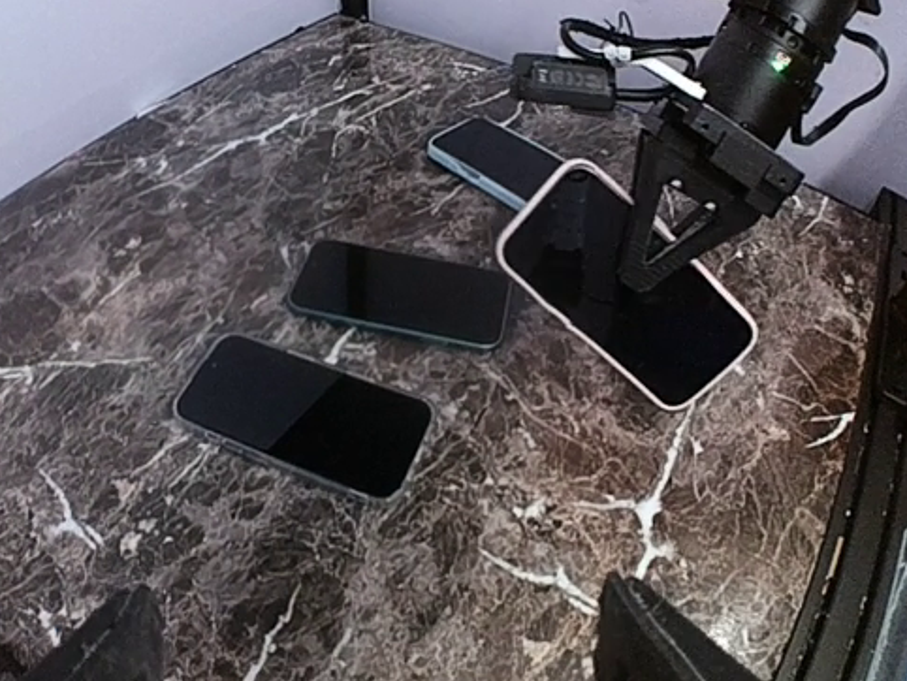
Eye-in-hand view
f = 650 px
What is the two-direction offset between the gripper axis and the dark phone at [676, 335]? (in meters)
0.165 m to the right and 0.072 m down.

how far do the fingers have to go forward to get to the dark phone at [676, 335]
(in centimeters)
22.2 cm.

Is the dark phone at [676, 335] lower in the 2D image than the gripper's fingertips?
No.

